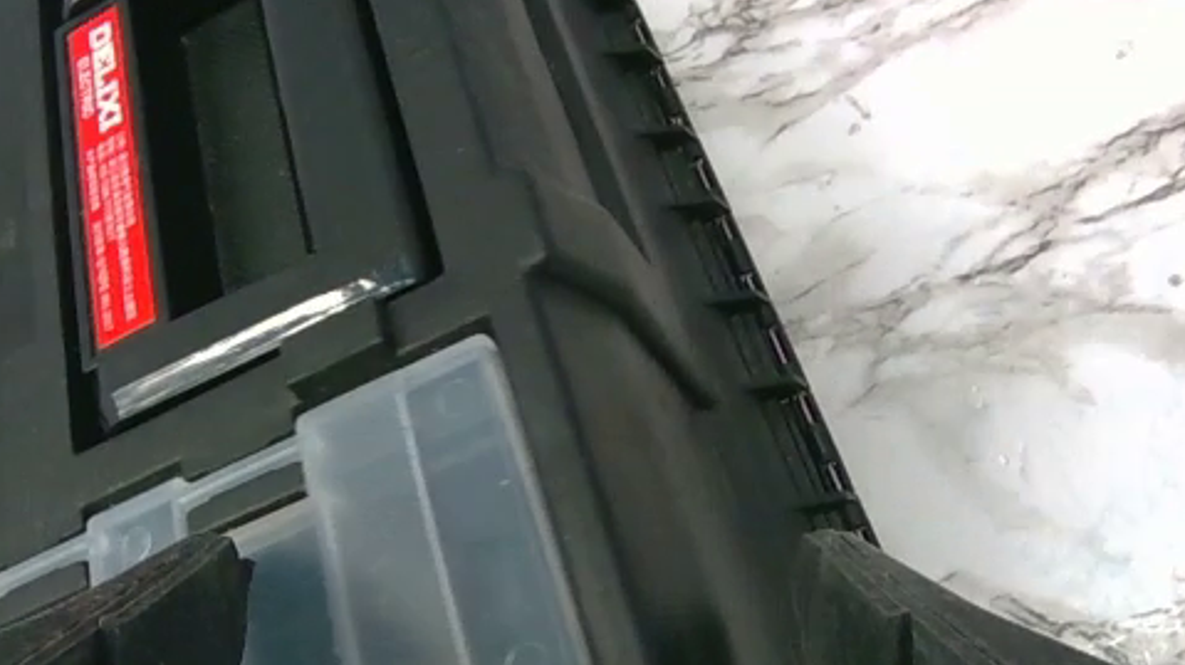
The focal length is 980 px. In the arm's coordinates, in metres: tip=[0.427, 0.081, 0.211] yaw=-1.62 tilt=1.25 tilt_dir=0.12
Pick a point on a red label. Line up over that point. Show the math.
Red label: pixel (112, 176)
Going straight down, the gripper lands at: (521, 556)
Gap right in the image ≈ -0.088 m
Gap up in the image ≈ 0.086 m
Image right, in the arm's axes = (cos(yaw), sin(yaw)) = (cos(-1.62), sin(-1.62)) = (-0.049, -0.999)
Image up, in the arm's axes = (-sin(yaw), cos(yaw)) = (0.999, -0.049)
Move = gap right * image right + gap up * image up = -0.088 * (-0.049, -0.999) + 0.086 * (0.999, -0.049) = (0.090, 0.084) m
New position = tip + move = (0.427, 0.081) + (0.090, 0.084) = (0.517, 0.165) m
Distance to move = sqrt(0.090^2 + 0.084^2) = 0.123 m
Already lined up (within 0.02 m)? 0.123 >= 0.02, so no
